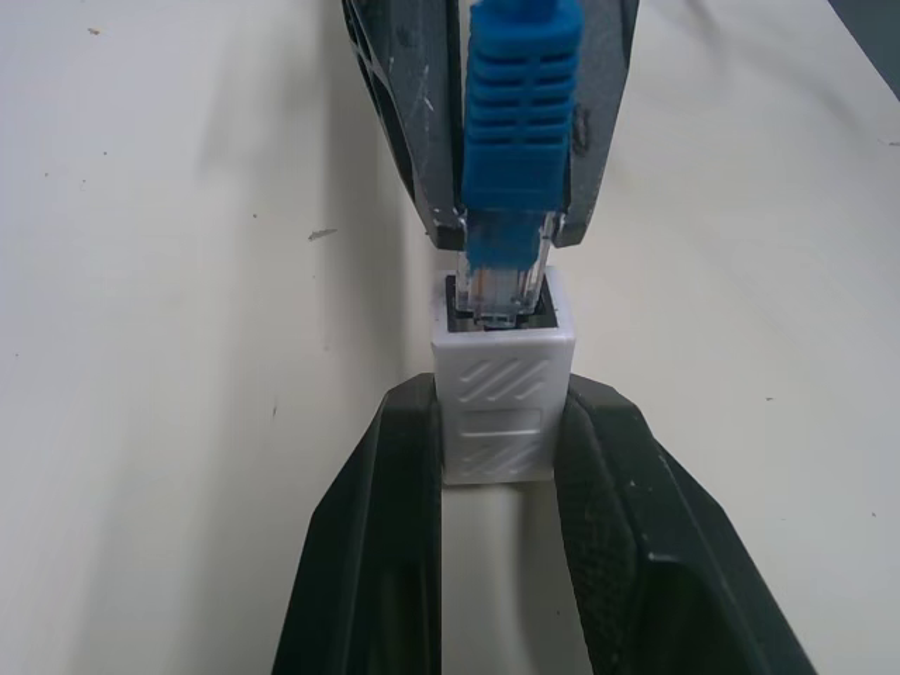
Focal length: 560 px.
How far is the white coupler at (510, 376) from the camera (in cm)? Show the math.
Actual size ≈ 1.9 cm
Endpoints: (434, 382), (570, 372)
Size in pixels = √((570 - 434)² + (382 - 372)²) = 136 px
Depth = focal length · actual size / size in pixels = 560 · 1.9 / 136 = 7.8 cm
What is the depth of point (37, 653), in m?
0.086
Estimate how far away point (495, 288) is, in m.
0.074
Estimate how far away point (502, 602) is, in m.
0.088
